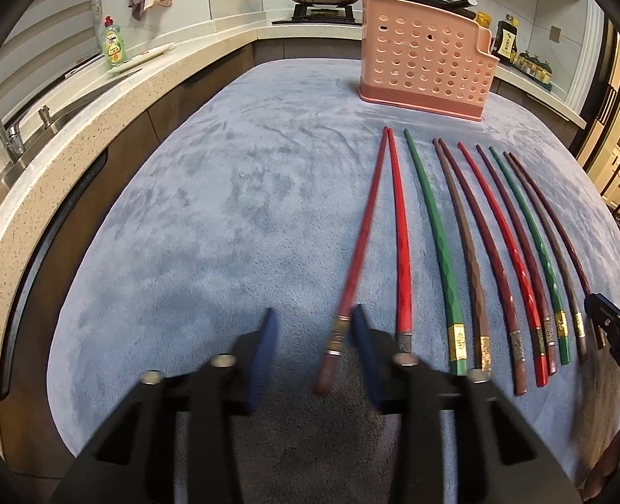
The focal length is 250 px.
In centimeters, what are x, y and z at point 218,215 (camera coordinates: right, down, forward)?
(-6.4, -2.6, 16.4)

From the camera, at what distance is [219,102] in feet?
0.939

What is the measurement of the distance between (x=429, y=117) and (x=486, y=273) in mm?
215

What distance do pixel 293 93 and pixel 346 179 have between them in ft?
0.650

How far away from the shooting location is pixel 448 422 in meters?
0.086

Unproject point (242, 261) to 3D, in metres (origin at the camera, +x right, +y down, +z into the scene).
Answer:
(-0.040, 0.006, 0.143)

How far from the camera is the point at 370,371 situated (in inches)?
2.95

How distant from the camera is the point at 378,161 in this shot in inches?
7.62

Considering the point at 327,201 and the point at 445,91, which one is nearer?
the point at 327,201

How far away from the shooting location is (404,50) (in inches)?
7.95

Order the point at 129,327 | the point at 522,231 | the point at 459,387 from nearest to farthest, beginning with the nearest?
the point at 459,387
the point at 129,327
the point at 522,231

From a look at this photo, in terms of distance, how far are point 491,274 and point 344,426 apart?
0.420ft

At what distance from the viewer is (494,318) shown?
0.381 ft

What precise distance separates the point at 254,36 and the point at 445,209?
0.722 m

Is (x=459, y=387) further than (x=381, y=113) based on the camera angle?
No

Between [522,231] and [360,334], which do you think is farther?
[522,231]

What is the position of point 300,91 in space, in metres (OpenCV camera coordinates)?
(-0.013, -0.217, 0.288)

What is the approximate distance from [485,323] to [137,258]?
0.740 feet

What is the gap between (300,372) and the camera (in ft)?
0.358

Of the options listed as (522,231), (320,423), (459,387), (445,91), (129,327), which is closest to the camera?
(459,387)

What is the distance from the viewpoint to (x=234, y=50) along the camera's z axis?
1.404 feet

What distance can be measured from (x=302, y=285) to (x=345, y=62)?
1.590 ft

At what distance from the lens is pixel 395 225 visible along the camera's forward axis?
156 millimetres
